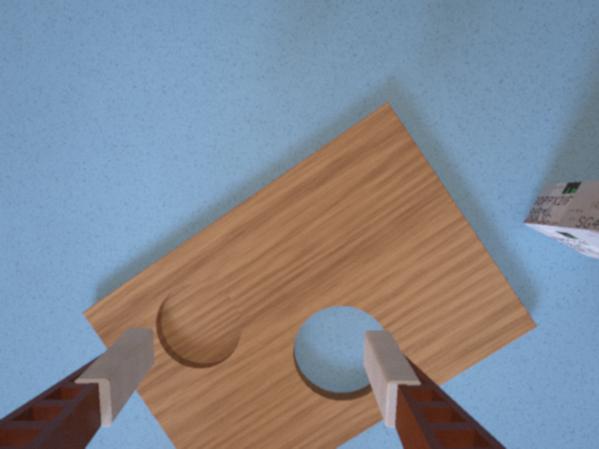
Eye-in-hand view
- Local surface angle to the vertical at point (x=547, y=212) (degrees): 0
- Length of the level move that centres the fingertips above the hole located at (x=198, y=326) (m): 0.044
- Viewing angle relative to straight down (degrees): 5
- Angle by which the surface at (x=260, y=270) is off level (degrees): 0
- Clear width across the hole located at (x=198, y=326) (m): 0.045
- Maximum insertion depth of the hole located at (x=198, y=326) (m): 0.006
